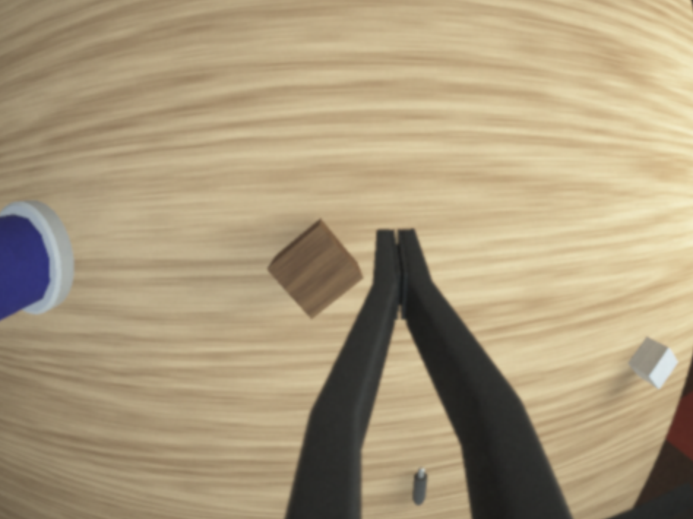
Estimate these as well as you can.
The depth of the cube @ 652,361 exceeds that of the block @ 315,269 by 52 millimetres.
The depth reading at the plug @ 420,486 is 278 millimetres.
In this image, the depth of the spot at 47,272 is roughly 211 millimetres.
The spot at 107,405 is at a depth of 261 millimetres.
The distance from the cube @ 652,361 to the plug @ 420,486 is 243 millimetres.
